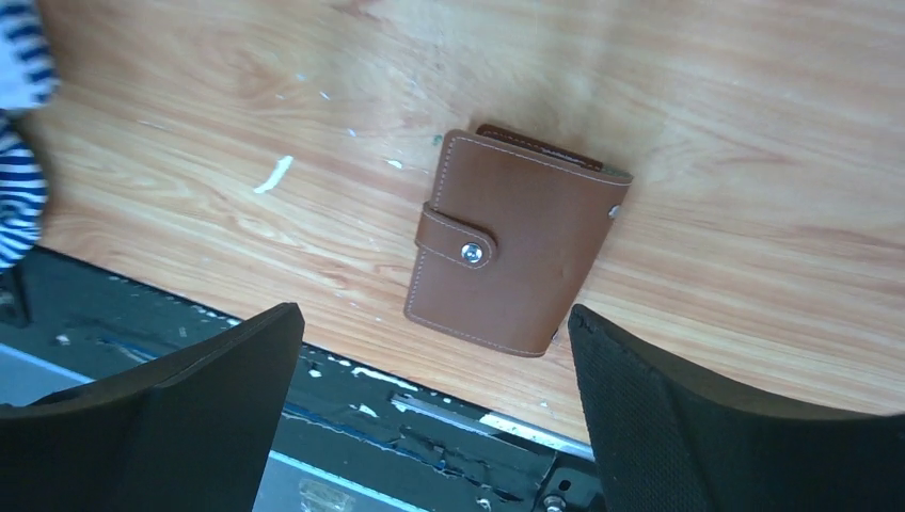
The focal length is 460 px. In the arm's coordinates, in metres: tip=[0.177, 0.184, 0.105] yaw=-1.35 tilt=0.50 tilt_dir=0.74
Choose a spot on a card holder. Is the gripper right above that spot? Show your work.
Card holder: pixel (520, 210)
Spot straight below the gripper: (476, 234)
Offset right in the picture ~ 0.019 m
Offset up in the picture ~ 0.011 m
Picture right, in the arm's axes = (cos(yaw), sin(yaw)) = (cos(-1.35), sin(-1.35)) = (0.219, -0.976)
Picture up, in the arm's axes = (-sin(yaw), cos(yaw)) = (0.976, 0.219)
Move = offset right * picture right + offset up * picture up = 0.019 * (0.219, -0.976) + 0.011 * (0.976, 0.219) = (0.015, -0.016) m
Target = tip + move = (0.177, 0.184) + (0.015, -0.016) = (0.192, 0.168) m
Distance to move = sqrt(0.015**2 + (-0.016)**2) = 0.022 m
Lined up (within 0.02 m)? 0.022 >= 0.02, so no
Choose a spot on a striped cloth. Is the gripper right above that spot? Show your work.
Striped cloth: pixel (29, 80)
Spot straight below the gripper: (476, 234)
Offset right in the picture ~ -0.221 m
Offset up in the picture ~ 0.063 m
Picture right, in the arm's axes = (cos(yaw), sin(yaw)) = (cos(-1.35), sin(-1.35)) = (0.219, -0.976)
Picture up, in the arm's axes = (-sin(yaw), cos(yaw)) = (0.976, 0.219)
Move = offset right * picture right + offset up * picture up = -0.221 * (0.219, -0.976) + 0.063 * (0.976, 0.219) = (0.013, 0.229) m
Target = tip + move = (0.177, 0.184) + (0.013, 0.229) = (0.190, 0.413) m
Distance to move = sqrt(0.013**2 + 0.229**2) = 0.229 m
Lined up (within 0.02 m)? 0.229 >= 0.02, so no
